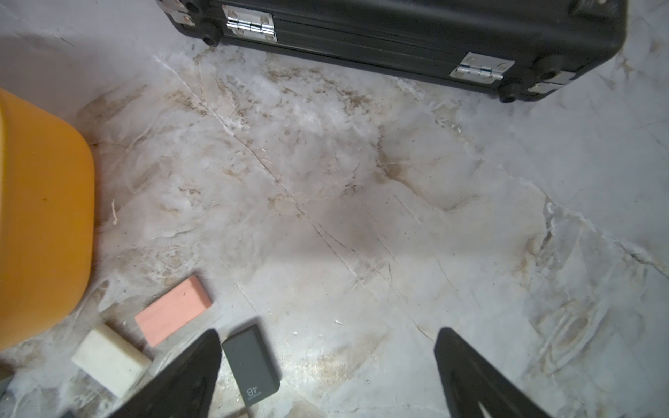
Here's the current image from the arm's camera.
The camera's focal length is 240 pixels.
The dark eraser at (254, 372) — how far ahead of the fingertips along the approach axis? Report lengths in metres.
0.036 m.
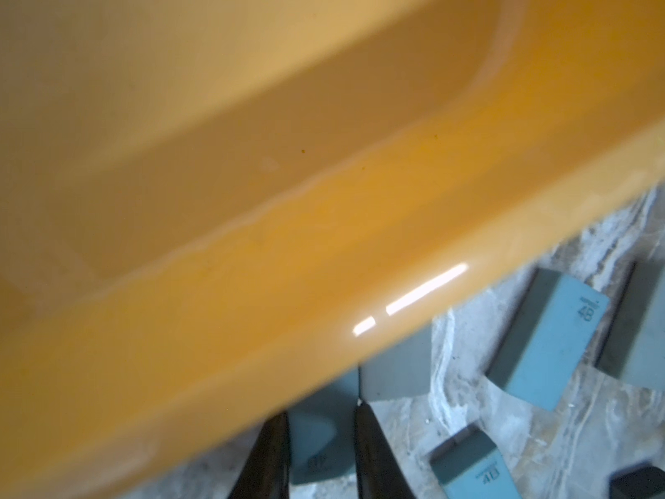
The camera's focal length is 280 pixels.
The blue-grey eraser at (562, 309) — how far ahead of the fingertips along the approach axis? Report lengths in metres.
0.016 m.
